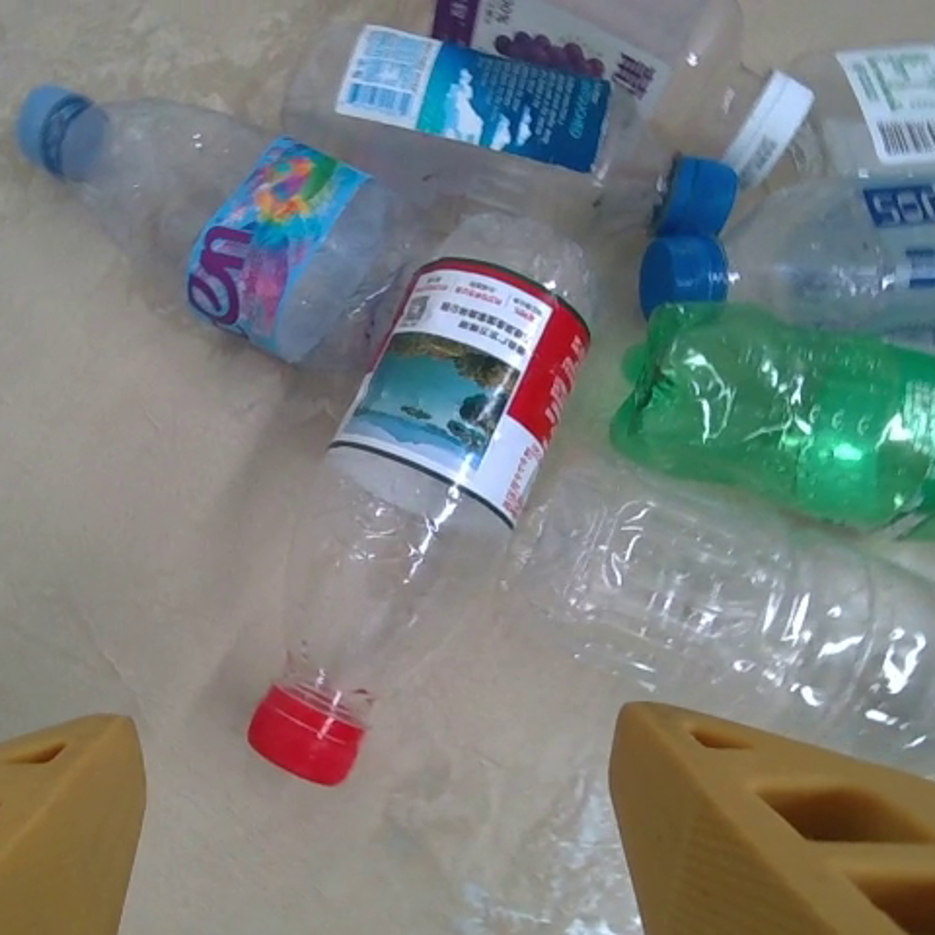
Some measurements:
A crop window starts centred on the image; to move it farther from the green bottle seen at (863, 433), should it slide right or left?
1) right 2) left
2) left

If someone wants to set a spoon beside the white cap seen at (785, 102) on the side opposite the gripper, which side, right or left, in the camera's view should they use?
1) right 2) left
1) right

